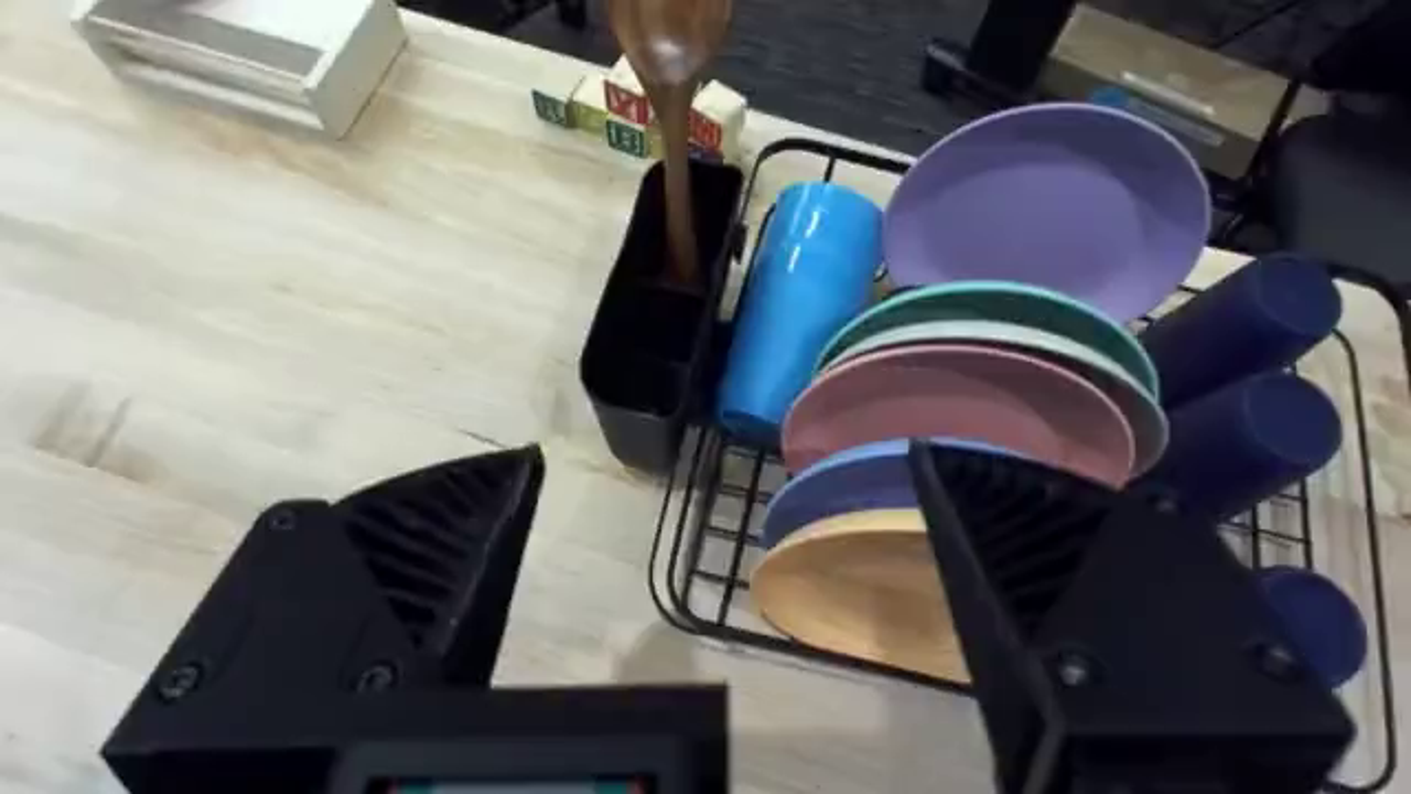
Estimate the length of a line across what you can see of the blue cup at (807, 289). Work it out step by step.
True span ≈ 15.9 cm
Opposite edges: (761, 444), (838, 186)
Apparent span = √((838 − 761)² + (444 − 186)²) = 269 px
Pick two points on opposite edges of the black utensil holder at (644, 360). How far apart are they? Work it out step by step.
True span ≈ 6.0 cm
Opposite edges: (602, 297), (716, 325)
Apparent span = √((716 − 602)² + (325 − 297)²) = 117 px
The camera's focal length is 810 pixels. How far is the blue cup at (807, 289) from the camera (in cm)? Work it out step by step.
Depth = focal length × true span / apparent span = 810 × 15.9 / 269 = 47.9 cm
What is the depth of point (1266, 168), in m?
1.249
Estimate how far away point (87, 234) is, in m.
0.544
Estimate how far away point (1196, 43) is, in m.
1.917
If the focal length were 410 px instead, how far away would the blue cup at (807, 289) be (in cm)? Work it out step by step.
Depth = focal length × true span / apparent span = 410 × 15.9 / 269 = 24.2 cm
